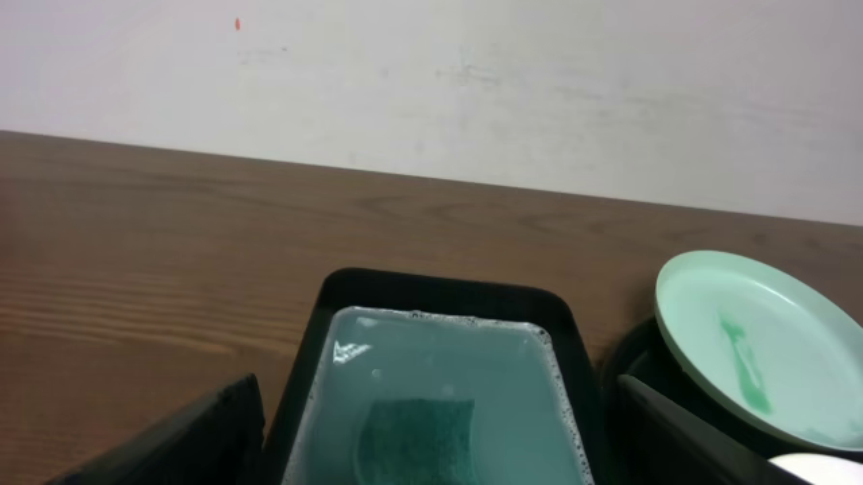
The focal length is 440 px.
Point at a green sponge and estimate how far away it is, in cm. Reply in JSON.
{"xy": [414, 435], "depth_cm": 26.5}
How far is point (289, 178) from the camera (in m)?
0.557
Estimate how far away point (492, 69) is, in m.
0.549
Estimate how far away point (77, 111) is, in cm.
55.9
